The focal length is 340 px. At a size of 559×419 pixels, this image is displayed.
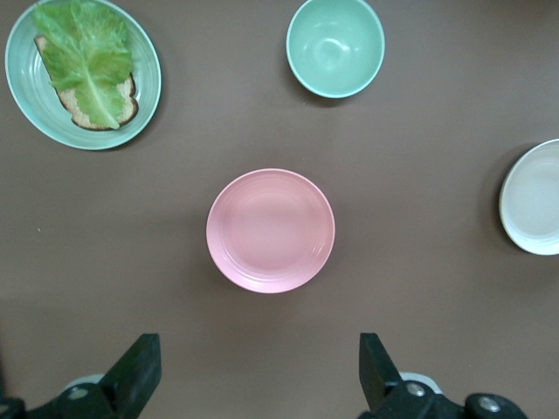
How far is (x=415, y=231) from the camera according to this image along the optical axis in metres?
0.571

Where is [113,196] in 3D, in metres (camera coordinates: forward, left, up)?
(0.514, 0.257, 0.025)

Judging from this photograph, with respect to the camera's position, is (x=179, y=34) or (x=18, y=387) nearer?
(x=179, y=34)

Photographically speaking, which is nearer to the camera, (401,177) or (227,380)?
(401,177)

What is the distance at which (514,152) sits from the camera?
1.842ft

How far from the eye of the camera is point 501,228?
0.585 meters

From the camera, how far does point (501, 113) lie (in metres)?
0.547

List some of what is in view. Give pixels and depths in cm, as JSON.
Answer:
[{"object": "pink plate", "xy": [272, 230], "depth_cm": 54.7}]

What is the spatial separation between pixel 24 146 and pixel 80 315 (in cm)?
27.3

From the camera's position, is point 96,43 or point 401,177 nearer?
point 96,43

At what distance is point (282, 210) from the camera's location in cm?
54.2

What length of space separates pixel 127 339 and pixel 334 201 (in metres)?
0.411

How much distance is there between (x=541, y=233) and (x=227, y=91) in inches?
22.89

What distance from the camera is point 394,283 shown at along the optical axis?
23.04 inches

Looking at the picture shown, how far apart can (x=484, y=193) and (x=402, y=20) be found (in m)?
0.310

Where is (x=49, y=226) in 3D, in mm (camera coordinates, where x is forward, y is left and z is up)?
(512, 356, -20)

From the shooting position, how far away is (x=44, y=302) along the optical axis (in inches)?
20.99

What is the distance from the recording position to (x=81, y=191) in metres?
0.507
